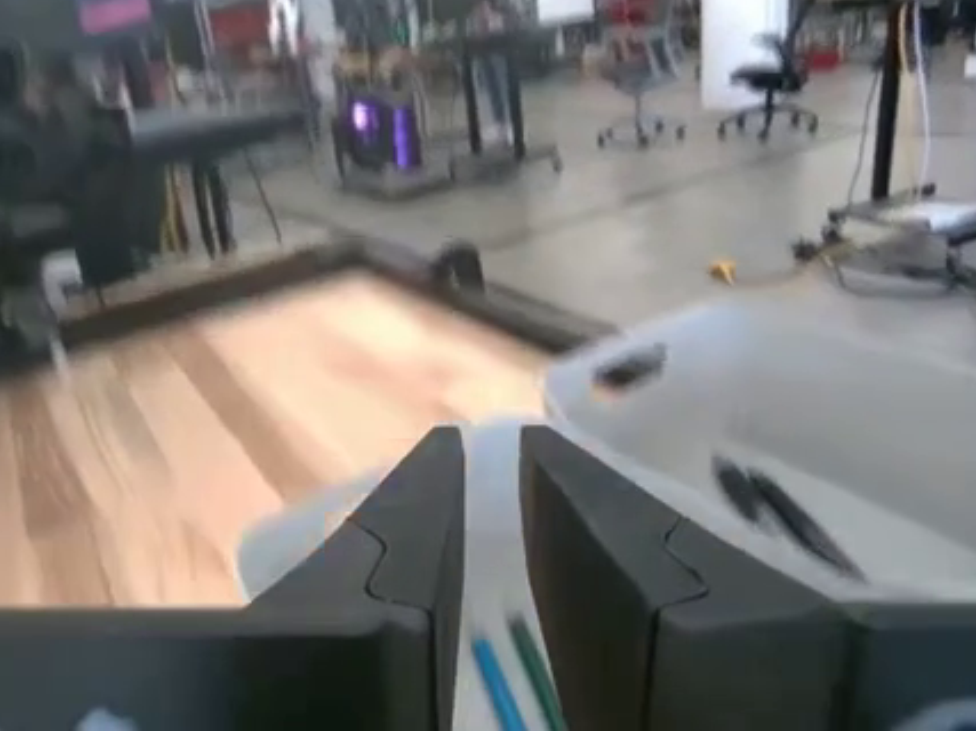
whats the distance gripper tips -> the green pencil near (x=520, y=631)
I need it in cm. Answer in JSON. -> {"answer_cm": 23.0}
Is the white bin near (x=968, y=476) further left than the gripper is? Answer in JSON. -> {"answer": false}
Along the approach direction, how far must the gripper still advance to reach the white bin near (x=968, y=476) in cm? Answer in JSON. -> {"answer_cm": 17.2}
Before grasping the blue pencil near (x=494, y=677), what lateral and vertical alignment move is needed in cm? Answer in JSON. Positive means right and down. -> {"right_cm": 1.9, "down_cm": 17.5}
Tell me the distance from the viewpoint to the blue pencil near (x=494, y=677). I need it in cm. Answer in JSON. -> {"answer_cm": 28.8}
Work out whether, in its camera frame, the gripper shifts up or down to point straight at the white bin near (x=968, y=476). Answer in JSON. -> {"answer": "down"}
